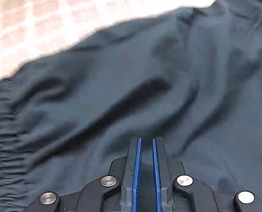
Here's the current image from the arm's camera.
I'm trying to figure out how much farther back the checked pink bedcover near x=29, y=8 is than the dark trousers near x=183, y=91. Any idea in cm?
10.2 centimetres.

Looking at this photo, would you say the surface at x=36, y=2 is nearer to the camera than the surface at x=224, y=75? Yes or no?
No.

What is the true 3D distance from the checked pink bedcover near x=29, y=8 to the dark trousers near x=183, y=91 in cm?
27.9 centimetres.

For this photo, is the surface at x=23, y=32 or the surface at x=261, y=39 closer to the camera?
The surface at x=261, y=39.

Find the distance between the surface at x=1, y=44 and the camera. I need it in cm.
23.8 centimetres.

